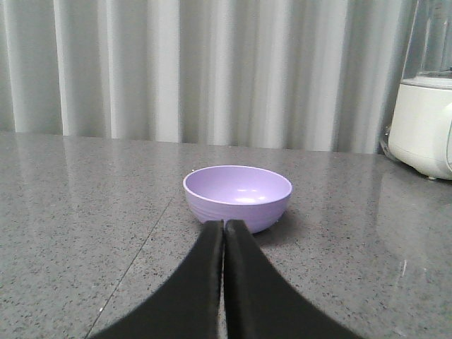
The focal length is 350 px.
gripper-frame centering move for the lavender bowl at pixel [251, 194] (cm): right 4, then down 15
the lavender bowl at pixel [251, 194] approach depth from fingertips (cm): 33
